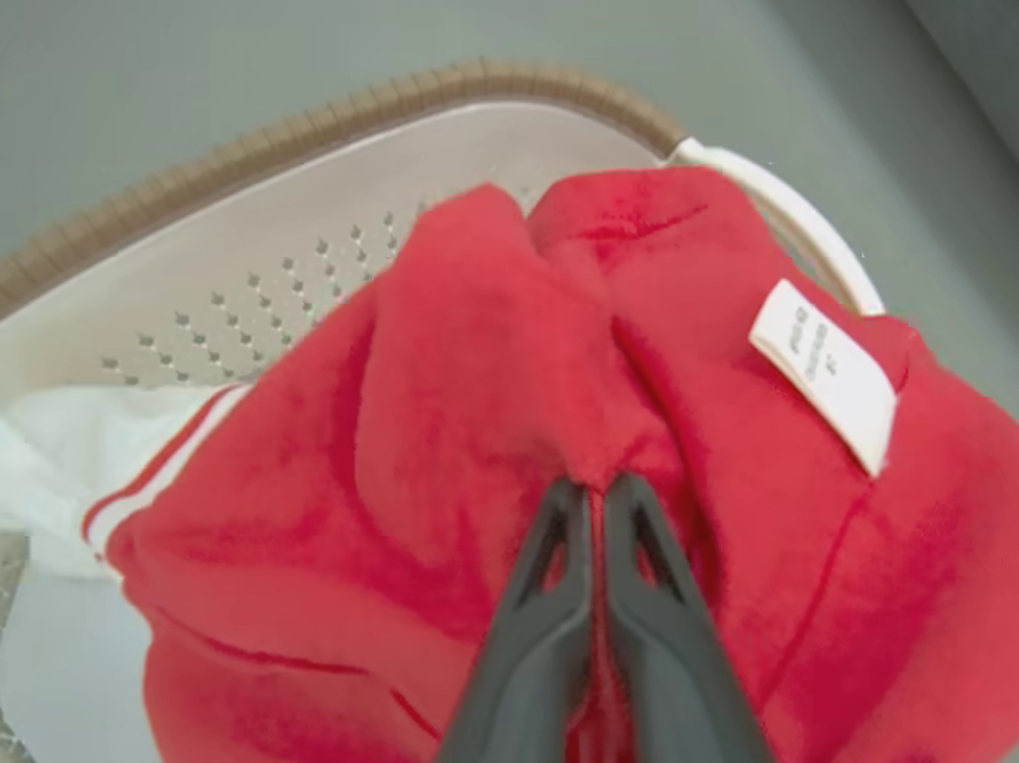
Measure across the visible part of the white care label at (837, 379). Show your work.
Real size ~ 3.3 cm
Endpoints: (766, 299), (889, 436)
Apparent size = sqrt((889 - 766)**2 + (436 - 299)**2) = 184 px
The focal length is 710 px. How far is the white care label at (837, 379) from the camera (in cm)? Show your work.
Depth = focal length * real size / apparent size = 710 * 3.3 / 184 = 12.7 cm
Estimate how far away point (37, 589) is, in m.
0.22
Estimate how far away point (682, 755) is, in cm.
6.4
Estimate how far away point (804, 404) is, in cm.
12.3
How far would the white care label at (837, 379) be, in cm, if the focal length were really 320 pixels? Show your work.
Depth = focal length * real size / apparent size = 320 * 3.3 / 184 = 5.7 cm
